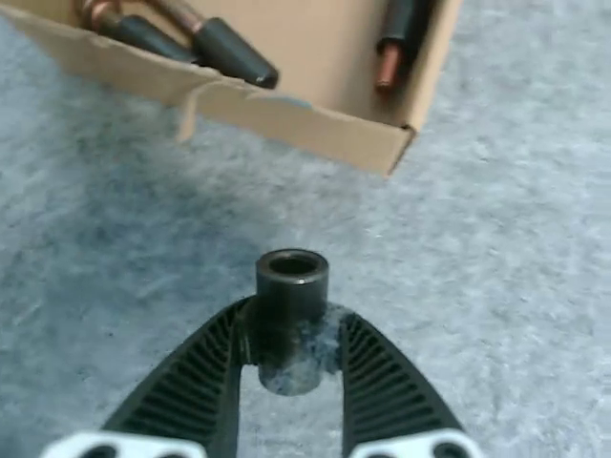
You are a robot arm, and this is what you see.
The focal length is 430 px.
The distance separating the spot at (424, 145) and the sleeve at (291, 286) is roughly 0.114m.
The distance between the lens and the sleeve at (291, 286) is 0.099m.
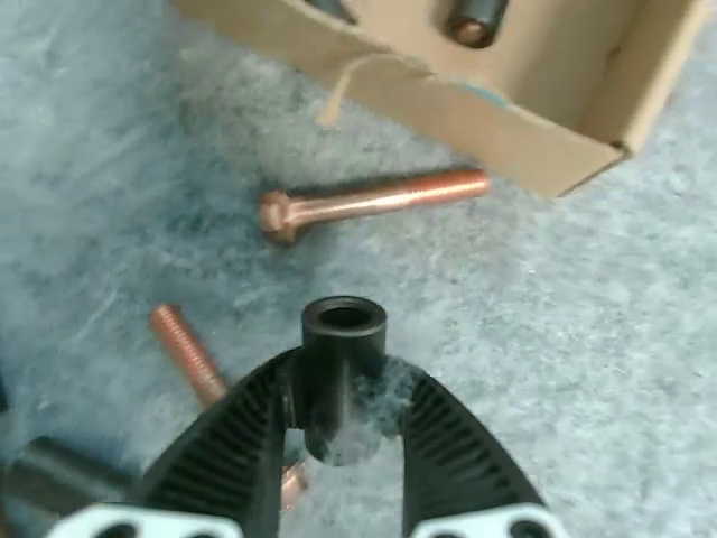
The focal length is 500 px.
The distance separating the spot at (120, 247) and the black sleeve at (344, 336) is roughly 0.106m.
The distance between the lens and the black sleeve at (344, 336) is 0.102m.
